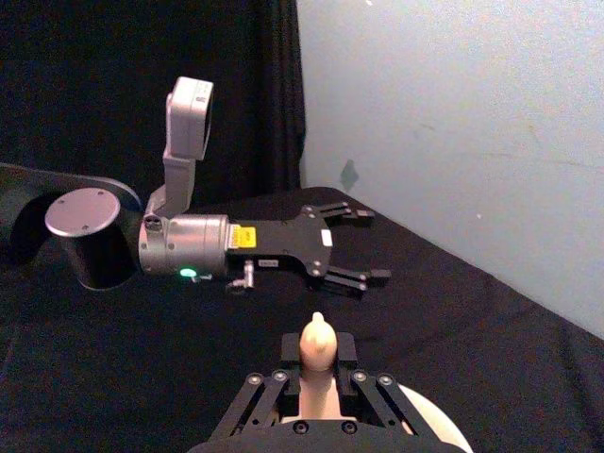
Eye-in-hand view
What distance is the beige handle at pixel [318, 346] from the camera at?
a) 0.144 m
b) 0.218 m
a
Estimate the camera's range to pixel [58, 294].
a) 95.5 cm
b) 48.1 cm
b
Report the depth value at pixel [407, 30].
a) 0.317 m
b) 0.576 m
b
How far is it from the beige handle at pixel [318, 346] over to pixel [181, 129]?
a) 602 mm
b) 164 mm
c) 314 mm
b
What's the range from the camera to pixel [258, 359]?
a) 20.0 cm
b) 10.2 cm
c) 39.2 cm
c
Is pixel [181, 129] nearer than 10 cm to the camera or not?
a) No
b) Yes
a
